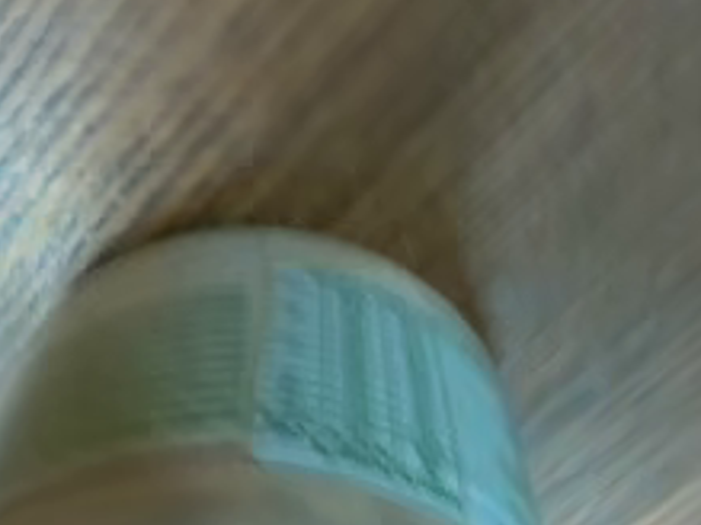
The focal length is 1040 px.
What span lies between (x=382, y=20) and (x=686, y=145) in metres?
0.039

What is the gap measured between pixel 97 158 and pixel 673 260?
0.238 feet

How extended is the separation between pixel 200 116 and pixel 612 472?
76mm

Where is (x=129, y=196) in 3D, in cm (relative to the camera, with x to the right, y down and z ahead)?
(-2.8, -0.8, 12.8)

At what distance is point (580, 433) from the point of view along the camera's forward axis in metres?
0.146

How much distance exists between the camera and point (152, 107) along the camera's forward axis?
12.3 centimetres

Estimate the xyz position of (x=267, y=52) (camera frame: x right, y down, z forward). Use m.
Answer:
(-0.010, -0.024, 0.121)

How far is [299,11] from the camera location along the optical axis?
0.119 meters

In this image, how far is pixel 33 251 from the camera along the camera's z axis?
0.132m

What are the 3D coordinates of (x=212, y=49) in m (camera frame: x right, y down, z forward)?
(-0.016, -0.024, 0.120)

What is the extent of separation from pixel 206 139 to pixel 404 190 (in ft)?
0.082

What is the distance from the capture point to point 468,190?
5.08 inches

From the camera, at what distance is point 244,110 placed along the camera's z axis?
124 mm

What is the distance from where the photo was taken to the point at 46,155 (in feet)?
0.413

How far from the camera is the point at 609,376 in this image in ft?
0.465

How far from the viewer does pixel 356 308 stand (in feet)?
0.353

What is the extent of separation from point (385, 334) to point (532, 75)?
3.7cm
